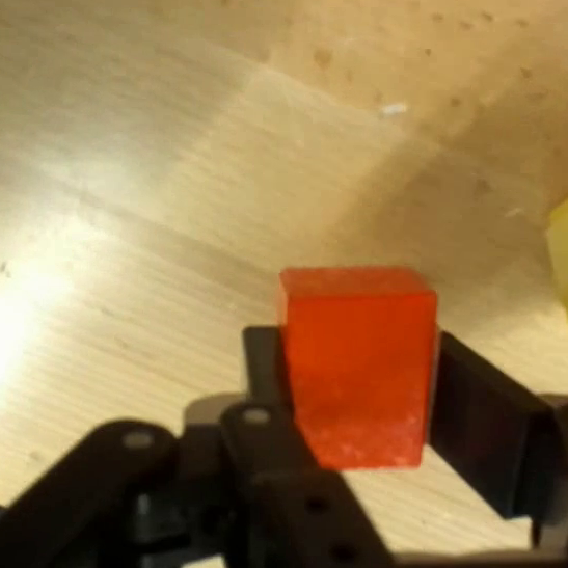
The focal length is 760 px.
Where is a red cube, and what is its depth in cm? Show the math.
Location: (360, 364)
Edges: (358, 267), (362, 468)
Size in pixels = √((362 − 358)² + (468 − 267)²) = 201 px
Real size ≈ 4.3 cm
Distance from the camera = focal length × real size ÷ size in pixels = 760 × 4.3 ÷ 201 = 16.3 cm
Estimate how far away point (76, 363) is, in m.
0.214
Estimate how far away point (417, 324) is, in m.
0.150
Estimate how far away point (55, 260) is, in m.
0.197
